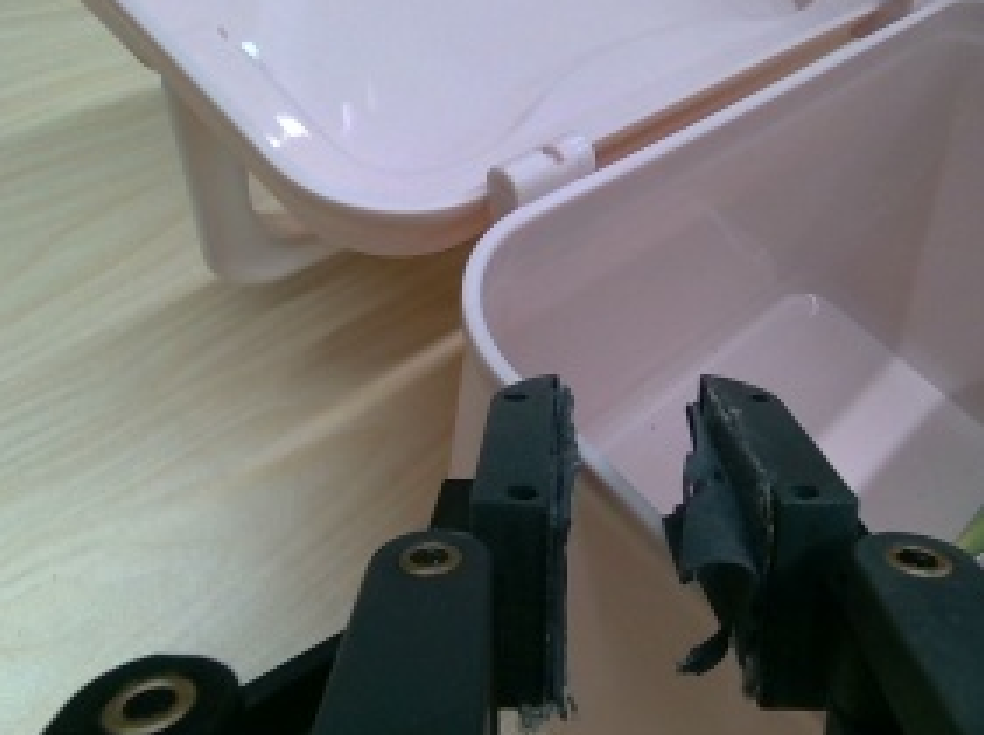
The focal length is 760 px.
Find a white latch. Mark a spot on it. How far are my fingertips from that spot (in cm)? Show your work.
Where the fingertips would meet: pixel (632, 456), depth ≈ 11.4 cm
White latch: pixel (555, 166), depth ≈ 12.7 cm
Ahead = object depth - fingertip depth = 12.7 - 11.4 = 1.3 cm
Right of the fingertips ≈ -1.2 cm
Down from the fingertips ≈ -4.8 cm
Distance = √(ahead² + right² + down²) = √(1.3² + (-1.2)² + (-4.8)²) = 5.1 cm
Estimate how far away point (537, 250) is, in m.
0.13
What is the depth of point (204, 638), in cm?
20.1
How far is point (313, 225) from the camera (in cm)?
14.4
